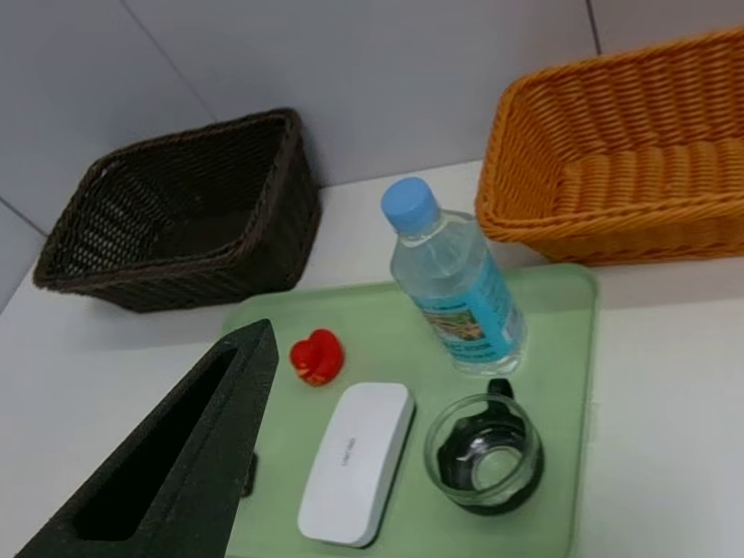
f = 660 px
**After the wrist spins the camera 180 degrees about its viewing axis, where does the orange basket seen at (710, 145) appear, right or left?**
left

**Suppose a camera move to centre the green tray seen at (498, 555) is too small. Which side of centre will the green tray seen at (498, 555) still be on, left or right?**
right

